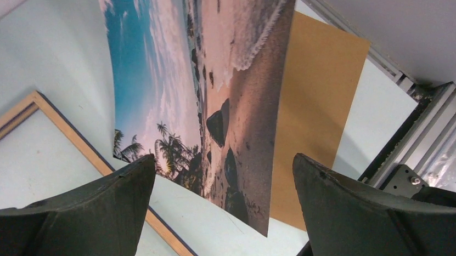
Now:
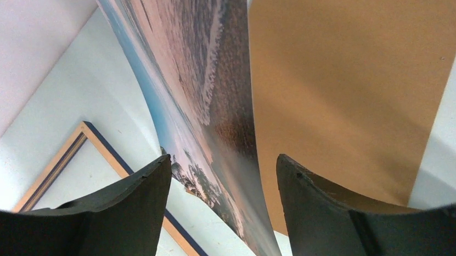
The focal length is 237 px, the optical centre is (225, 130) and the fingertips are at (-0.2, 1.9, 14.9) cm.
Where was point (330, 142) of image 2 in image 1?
[280, 132]
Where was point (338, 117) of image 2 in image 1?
[287, 114]
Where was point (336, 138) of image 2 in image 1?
[286, 130]
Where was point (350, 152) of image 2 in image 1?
[294, 140]
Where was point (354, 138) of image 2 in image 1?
[297, 131]
